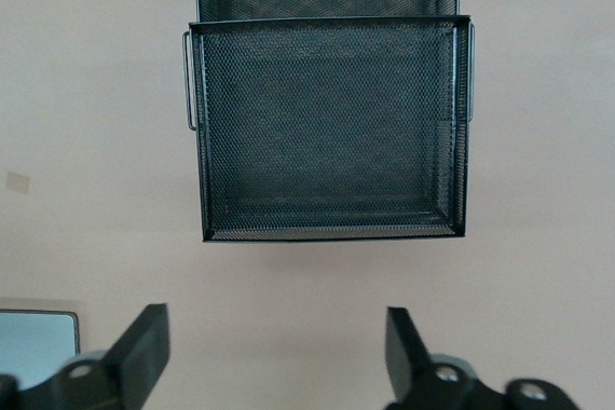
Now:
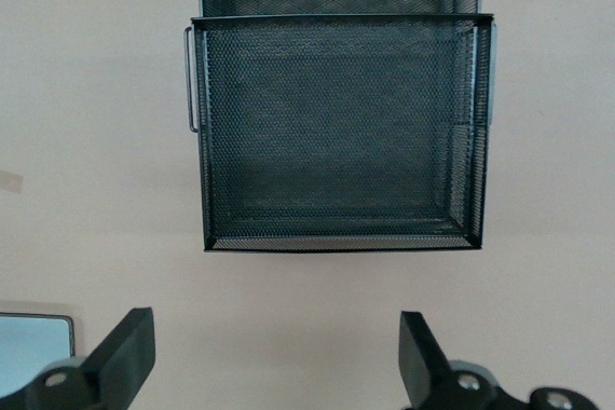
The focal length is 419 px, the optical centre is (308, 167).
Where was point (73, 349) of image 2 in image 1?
[78, 344]
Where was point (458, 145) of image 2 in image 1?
[441, 139]
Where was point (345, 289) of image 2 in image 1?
[340, 281]
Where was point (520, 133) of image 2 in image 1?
[504, 129]
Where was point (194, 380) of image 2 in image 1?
[195, 372]
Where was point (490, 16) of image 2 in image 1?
[467, 17]
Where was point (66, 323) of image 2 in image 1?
[71, 318]
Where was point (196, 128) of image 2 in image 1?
[195, 127]
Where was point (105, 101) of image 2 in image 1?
[107, 104]
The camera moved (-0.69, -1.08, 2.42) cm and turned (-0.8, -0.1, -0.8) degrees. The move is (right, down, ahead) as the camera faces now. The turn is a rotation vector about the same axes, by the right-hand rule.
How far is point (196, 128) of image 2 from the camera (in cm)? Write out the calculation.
In image 1: (195, 127)
Lens distortion: small
Without the rotation = (195, 127) rotated by (0.8, 0.1, 0.8) degrees = (196, 120)
Parallax in y = 120 - 128 = -8 px, too small to triangulate
Depth by eye ≈ 36.8 cm
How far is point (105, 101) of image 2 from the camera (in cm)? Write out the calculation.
In image 1: (107, 104)
Lens distortion: small
Without the rotation = (107, 104) rotated by (0.8, 0.1, 0.8) degrees = (108, 95)
Parallax in y = 95 - 101 = -6 px, too small to triangulate
Depth by eye ≈ 50.6 cm
